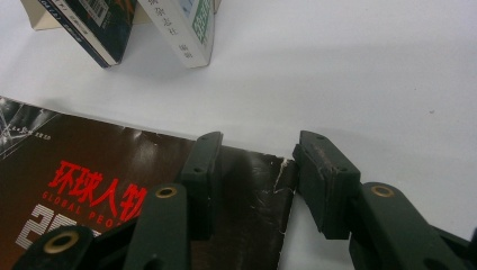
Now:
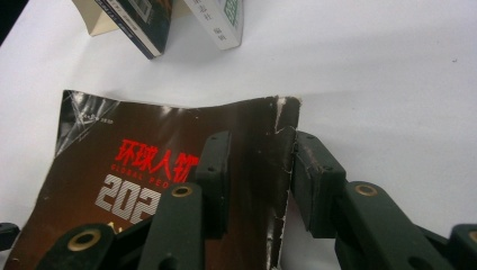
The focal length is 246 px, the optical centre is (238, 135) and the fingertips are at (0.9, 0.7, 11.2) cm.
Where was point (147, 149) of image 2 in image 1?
[90, 175]
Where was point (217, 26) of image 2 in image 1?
[183, 42]
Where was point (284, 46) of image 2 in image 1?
[257, 72]
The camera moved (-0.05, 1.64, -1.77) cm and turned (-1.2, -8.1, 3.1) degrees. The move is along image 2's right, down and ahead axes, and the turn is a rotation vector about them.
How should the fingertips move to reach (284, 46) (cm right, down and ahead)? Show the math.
Match in image 1: (257, 72)
Lens distortion: small
With the camera's turn undone = (257, 72) rotated by (1.2, 8.1, -3.1) degrees = (289, 63)
Parallax in y = 63 - 46 = 17 px
Pixels from centre = 63 - 135 = -72 px
Depth = (focal length · move down - pixels from centre · move ahead) / parallax = (246 · 1.64 - (-72) · (-1.77)) / 17 = (403.44 - 127.44) / 17 = 276 / 17 = 16.2 cm
Right of the camera = (x - centre x) · depth / focal length = (284 - 238) · 16.2 / 246 = 3.0 cm
Down from the camera = (y - centre y) · depth / focal length = (46 - 135) · 16.2 / 246 = -5.9 cm
From the fingertips = (right, down, depth) - fingertips = (3.0, -5.9, 16.2) - (0.9, 0.7, 11.2) = (2.1, -6.6, 5.0) cm
Between the fingers? no
